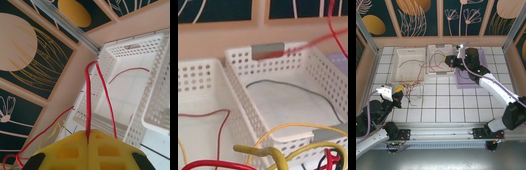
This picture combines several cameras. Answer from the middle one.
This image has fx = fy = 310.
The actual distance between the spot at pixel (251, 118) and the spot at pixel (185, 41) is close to twenty-eight centimetres.
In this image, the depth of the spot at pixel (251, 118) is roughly fifty-three centimetres.
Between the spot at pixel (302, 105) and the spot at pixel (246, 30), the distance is twenty-three centimetres.
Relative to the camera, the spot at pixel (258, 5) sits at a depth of seventy-one centimetres.
